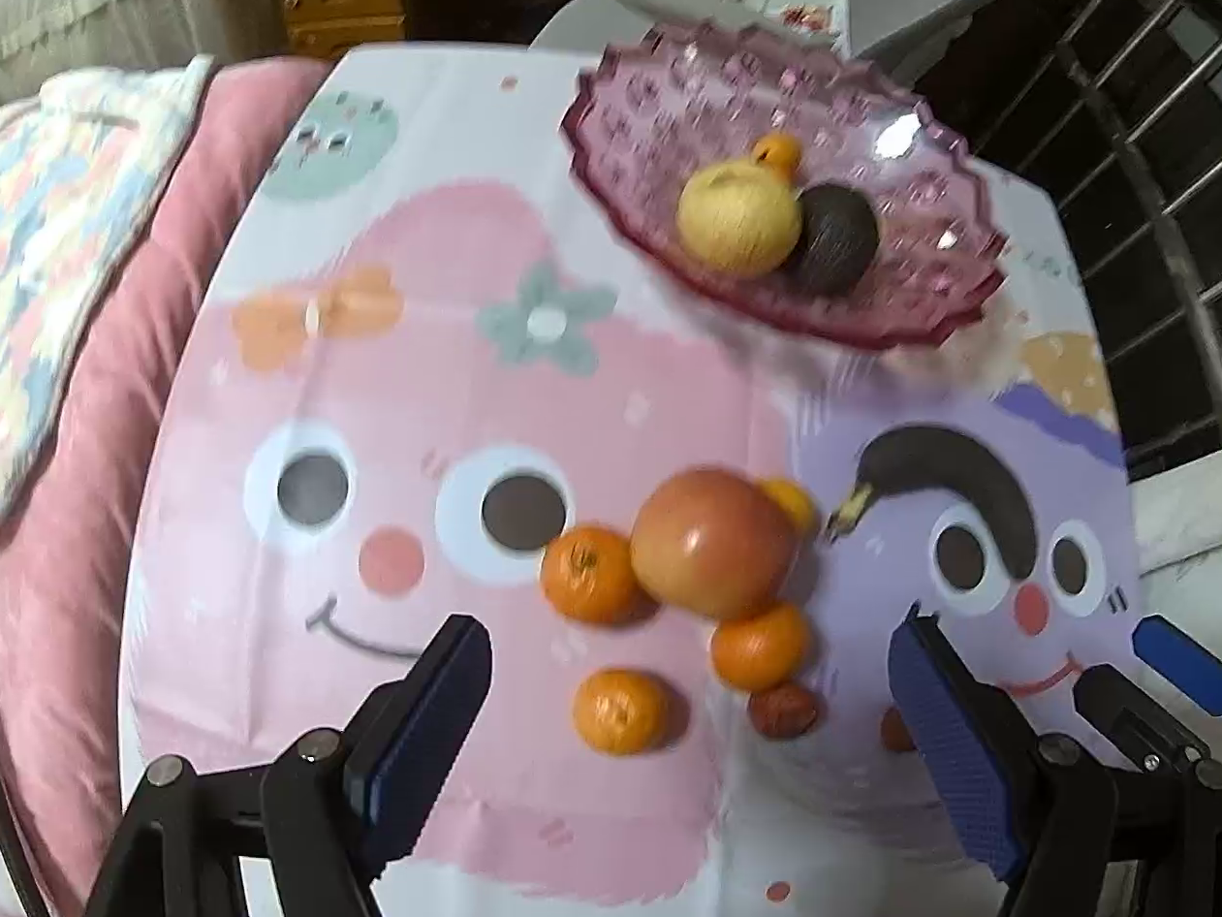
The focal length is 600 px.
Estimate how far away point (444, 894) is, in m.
0.211
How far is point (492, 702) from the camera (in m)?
0.246
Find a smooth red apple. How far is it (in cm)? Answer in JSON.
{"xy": [713, 542], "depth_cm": 22.1}
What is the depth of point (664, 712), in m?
0.239
